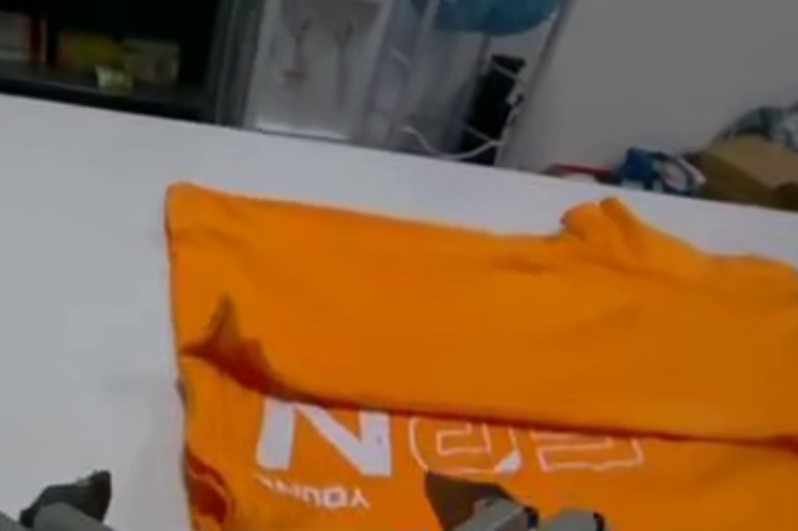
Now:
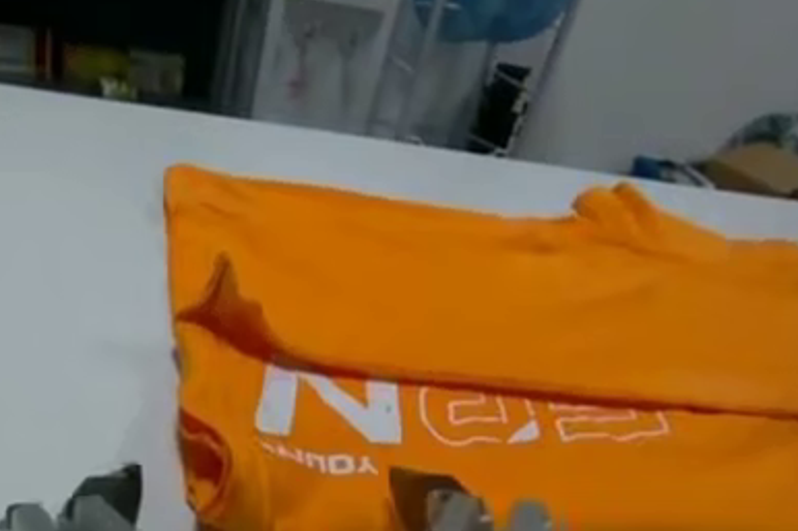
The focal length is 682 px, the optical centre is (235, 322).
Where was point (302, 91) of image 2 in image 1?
[298, 82]
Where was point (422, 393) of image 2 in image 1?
[412, 424]
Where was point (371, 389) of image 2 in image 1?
[363, 420]
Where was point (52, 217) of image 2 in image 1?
[57, 241]
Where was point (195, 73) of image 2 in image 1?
[190, 62]
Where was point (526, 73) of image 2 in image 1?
[520, 65]
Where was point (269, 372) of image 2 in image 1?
[268, 405]
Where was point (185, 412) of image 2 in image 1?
[190, 449]
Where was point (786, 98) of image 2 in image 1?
[778, 91]
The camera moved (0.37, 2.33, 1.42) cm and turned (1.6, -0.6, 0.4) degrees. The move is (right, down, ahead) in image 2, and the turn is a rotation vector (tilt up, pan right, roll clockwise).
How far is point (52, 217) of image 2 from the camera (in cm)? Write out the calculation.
Same point in image 1: (57, 241)
Lens distortion: small
With the camera's turn undone = (57, 241) rotated by (-1.6, 0.6, -0.4) degrees = (65, 262)
Parallax in y = 262 - 217 = 45 px
Pixels from centre = 262 - 322 = -60 px
Depth = (focal length * move down - pixels from centre * move ahead) / parallax = (682 * 2.33 - (-60) * 1.42) / 45 = (1589.06 - (-85.2)) / 45 = 1674.26 / 45 = 37.2 cm
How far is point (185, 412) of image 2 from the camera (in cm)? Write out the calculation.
Same point in image 1: (190, 449)
Lens distortion: small
With the camera's turn undone = (190, 449) rotated by (-1.6, 0.6, -0.4) degrees = (198, 469)
Parallax in y = 469 - 412 = 57 px
Pixels from centre = 469 - 322 = 147 px
Depth = (focal length * move down - pixels from centre * move ahead) / parallax = (682 * 2.33 - 147 * 1.42) / 57 = (1589.06 - 208.74) / 57 = 1380.32 / 57 = 24.2 cm
